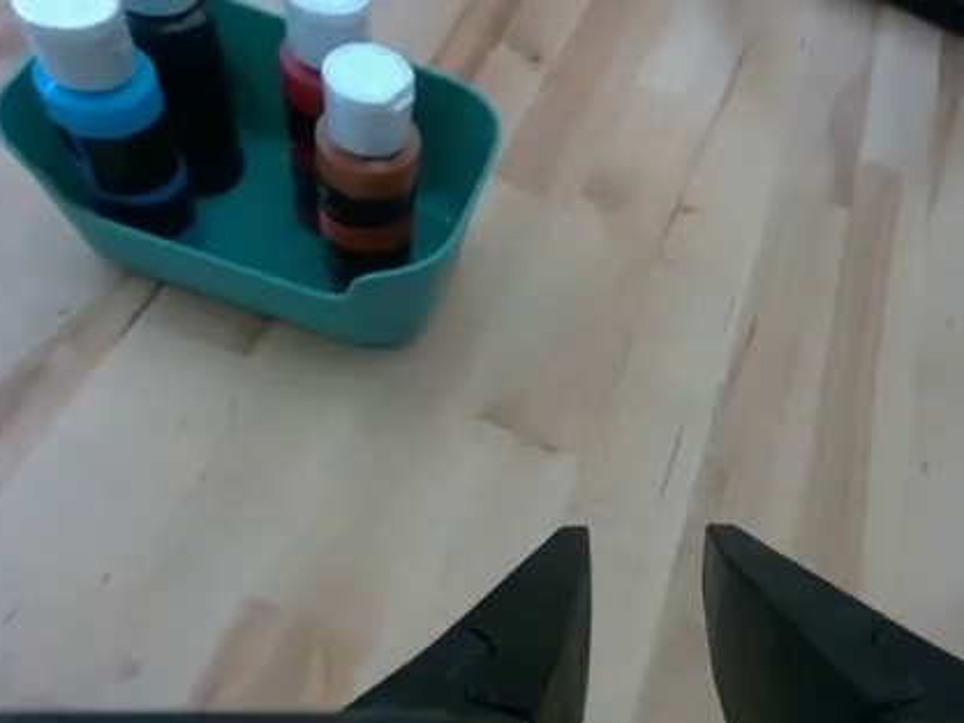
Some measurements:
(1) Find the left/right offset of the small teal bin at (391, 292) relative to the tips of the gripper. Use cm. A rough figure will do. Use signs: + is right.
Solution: -8
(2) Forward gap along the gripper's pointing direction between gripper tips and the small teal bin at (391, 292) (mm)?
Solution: 158
